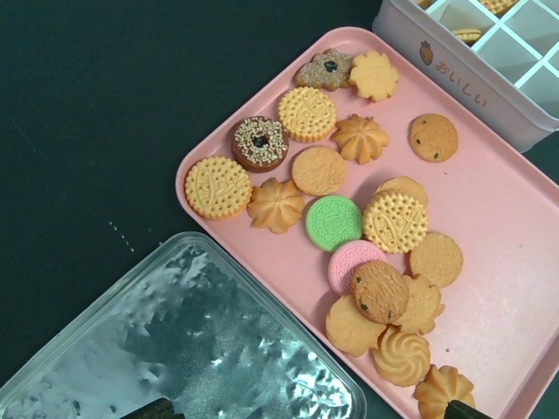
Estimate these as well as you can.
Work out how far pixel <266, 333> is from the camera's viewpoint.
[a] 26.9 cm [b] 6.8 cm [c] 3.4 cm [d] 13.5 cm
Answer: [a] 26.9 cm
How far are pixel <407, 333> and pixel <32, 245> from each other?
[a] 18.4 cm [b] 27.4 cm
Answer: [b] 27.4 cm
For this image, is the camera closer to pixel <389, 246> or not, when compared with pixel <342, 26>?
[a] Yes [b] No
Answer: [a] Yes
